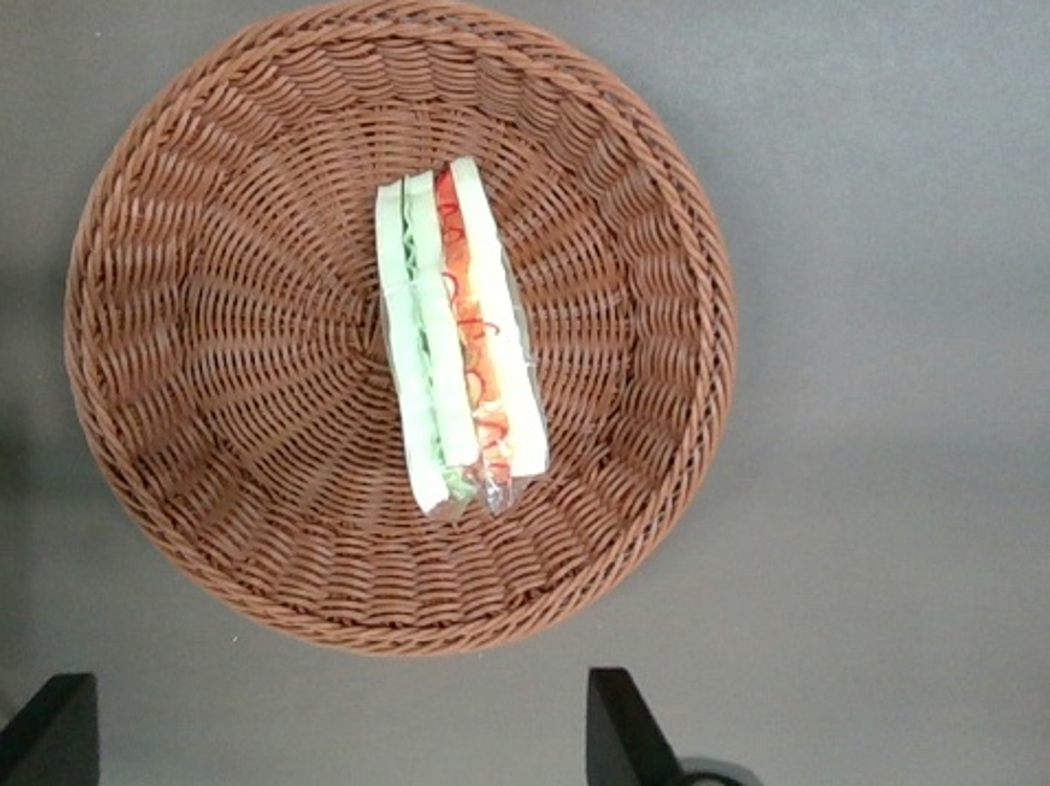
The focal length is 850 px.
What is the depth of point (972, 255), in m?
0.408
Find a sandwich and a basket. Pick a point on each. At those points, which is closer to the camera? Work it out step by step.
Sandwich: at (453, 343), depth ≈ 31.5 cm
Basket: at (194, 354), depth ≈ 41.7 cm
Comparison: 31.5 < 41.7
Closer: sandwich
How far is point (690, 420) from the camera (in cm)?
37.0
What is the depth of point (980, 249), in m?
0.407
